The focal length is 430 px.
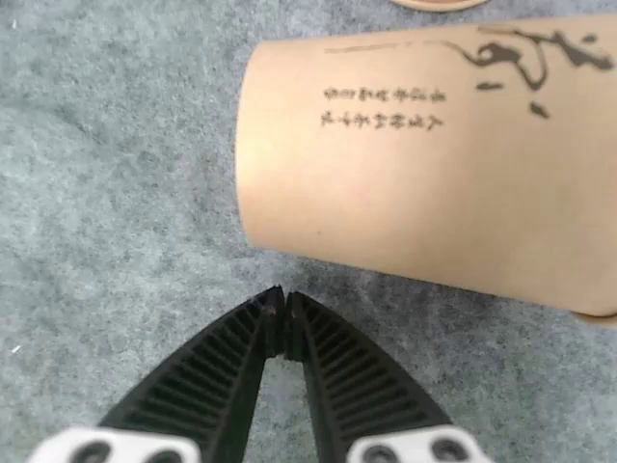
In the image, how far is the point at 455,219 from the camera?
8.5cm

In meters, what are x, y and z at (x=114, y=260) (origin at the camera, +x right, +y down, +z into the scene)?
(-0.063, 0.009, 0.135)

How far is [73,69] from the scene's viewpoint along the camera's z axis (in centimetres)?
14.0

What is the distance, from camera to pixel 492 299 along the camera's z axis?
13.9cm

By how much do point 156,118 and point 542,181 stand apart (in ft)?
0.374

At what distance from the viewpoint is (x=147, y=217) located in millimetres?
137

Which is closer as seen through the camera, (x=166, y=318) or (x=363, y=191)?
(x=363, y=191)

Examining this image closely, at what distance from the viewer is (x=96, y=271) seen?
0.134 m

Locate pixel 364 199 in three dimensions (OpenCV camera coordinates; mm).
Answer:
(10, -7, 89)

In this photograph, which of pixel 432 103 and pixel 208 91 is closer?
pixel 432 103

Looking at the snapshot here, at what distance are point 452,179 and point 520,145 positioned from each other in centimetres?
1.3

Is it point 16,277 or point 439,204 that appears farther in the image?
point 16,277

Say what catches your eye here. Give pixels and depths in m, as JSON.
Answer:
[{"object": "bench", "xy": [106, 193], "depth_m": 0.137}]

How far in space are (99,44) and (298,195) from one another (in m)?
0.097

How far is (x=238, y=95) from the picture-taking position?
0.142 meters

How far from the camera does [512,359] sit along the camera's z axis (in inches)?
5.42

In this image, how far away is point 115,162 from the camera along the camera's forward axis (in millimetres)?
138
